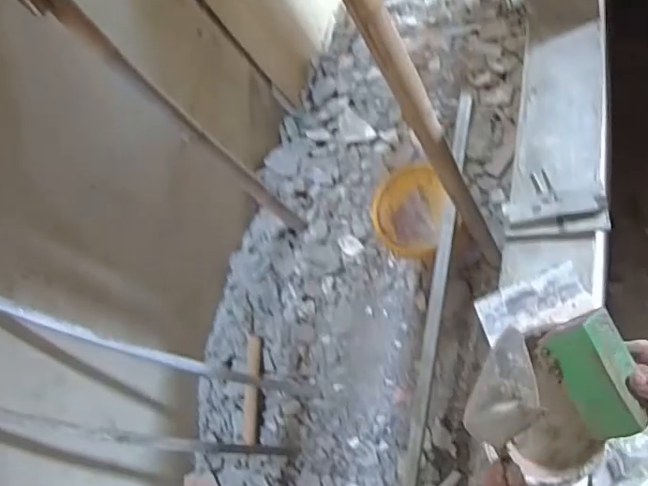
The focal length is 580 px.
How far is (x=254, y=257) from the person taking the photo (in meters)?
2.259

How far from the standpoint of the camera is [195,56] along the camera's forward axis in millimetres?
2047

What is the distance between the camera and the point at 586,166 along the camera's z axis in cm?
100.7

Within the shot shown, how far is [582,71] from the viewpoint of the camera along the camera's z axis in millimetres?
1069

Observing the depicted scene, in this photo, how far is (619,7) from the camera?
174.6 cm

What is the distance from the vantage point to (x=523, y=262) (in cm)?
100.9

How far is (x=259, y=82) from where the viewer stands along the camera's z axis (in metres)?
2.333

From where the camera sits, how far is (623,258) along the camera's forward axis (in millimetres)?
1753

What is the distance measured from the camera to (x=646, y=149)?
1.781 m

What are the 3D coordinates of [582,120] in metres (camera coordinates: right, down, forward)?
(0.509, -0.237, 1.045)
